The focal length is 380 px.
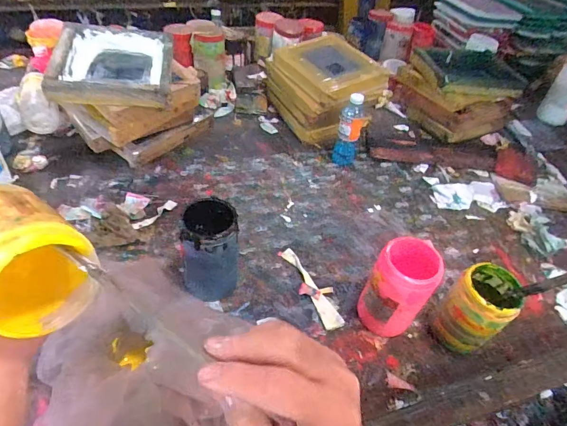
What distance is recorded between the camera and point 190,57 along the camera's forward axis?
1.18 metres

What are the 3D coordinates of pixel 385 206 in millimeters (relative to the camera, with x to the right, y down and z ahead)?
(247, -17, 918)

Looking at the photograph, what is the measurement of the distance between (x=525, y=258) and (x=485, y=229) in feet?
0.34

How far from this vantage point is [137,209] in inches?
32.07

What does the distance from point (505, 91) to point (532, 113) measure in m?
0.39

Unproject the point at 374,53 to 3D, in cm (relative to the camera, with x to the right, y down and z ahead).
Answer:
(36.7, -63.9, 152.2)

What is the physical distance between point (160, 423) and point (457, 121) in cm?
105.5

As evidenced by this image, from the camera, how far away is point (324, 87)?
0.98 m

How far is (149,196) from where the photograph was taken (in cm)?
85.4

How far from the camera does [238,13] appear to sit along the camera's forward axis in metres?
1.87

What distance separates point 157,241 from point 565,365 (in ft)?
2.79

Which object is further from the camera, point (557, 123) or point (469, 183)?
point (557, 123)

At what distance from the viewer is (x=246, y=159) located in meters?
1.00

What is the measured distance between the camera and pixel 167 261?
0.73m

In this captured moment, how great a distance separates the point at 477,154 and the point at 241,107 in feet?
2.29

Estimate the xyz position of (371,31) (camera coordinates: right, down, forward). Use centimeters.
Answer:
(35.1, -72.2, 151.3)

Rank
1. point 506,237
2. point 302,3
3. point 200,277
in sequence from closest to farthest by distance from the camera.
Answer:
point 200,277 < point 506,237 < point 302,3

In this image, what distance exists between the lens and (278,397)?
0.21m

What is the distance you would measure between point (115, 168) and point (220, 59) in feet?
1.69

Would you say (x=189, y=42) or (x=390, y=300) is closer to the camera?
(x=390, y=300)

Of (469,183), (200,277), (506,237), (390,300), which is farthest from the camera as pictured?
(469,183)

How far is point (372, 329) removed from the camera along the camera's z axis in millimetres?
663

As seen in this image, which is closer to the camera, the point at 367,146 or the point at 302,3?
the point at 367,146
